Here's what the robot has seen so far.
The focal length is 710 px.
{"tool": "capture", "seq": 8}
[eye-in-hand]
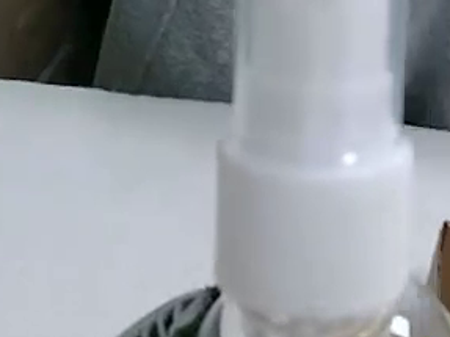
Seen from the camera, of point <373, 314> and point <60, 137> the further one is point <60, 137>.
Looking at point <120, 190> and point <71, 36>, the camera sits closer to point <120, 190>.
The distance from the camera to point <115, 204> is 38.3 cm.
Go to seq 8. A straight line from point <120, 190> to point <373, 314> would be 28.4 cm long.
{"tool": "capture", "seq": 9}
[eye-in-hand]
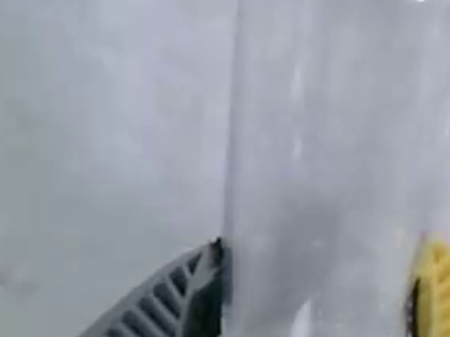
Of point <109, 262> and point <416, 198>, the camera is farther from point <109, 262>.
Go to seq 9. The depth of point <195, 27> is 15.7 cm.
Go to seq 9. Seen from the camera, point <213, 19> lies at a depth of 15.5 cm.
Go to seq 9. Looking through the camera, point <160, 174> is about 17.1 cm away.
